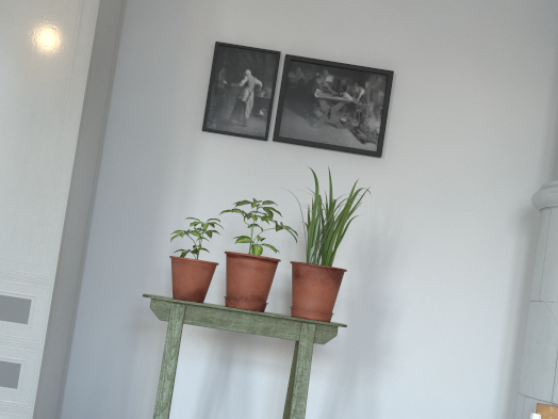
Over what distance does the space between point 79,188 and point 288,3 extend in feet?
3.81

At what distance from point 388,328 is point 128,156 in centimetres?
117

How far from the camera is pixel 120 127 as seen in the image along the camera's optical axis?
139 inches

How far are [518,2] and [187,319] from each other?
1800 millimetres

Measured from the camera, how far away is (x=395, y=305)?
3578mm

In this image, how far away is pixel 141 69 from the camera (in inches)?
140

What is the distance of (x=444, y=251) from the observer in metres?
3.61

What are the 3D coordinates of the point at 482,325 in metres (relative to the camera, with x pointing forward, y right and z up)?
(3.60, 0.77, -0.44)

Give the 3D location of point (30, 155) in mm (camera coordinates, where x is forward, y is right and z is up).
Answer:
(2776, -739, 161)

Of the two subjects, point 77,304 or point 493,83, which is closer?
point 77,304

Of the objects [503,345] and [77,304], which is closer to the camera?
[77,304]

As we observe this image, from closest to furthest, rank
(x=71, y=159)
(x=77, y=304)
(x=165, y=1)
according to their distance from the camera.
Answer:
(x=71, y=159) < (x=77, y=304) < (x=165, y=1)

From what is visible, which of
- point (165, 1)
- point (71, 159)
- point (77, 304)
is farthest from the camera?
point (165, 1)

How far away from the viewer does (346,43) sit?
3.63m

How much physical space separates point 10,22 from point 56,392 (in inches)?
49.3

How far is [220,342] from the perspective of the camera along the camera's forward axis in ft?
11.5

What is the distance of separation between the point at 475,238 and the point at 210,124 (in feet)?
3.59

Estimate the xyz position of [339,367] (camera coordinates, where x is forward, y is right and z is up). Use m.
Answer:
(3.55, 0.22, -0.59)

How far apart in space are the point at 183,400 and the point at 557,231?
1459 mm

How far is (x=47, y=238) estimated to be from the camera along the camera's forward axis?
2.76 m

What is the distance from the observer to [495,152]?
365 cm

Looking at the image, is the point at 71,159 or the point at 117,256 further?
the point at 117,256

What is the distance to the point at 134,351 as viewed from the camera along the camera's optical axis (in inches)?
137
